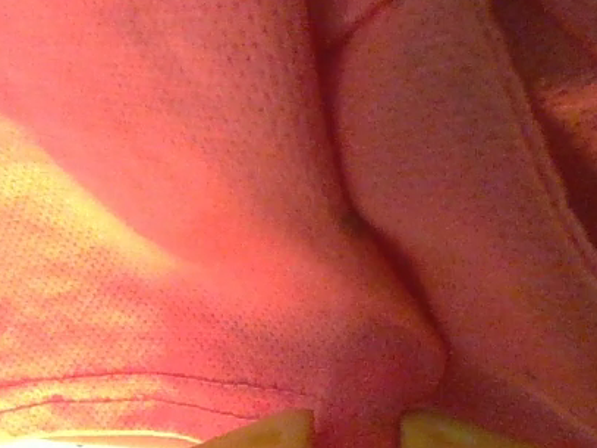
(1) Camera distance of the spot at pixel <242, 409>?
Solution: Roughly 4.4 inches
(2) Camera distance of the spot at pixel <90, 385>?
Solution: Roughly 5.0 inches
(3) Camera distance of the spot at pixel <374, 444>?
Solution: Roughly 3.5 inches
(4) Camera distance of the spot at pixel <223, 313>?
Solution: Roughly 4.2 inches
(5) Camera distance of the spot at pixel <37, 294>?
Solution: Roughly 4.9 inches
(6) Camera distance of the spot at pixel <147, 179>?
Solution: Roughly 3.5 inches
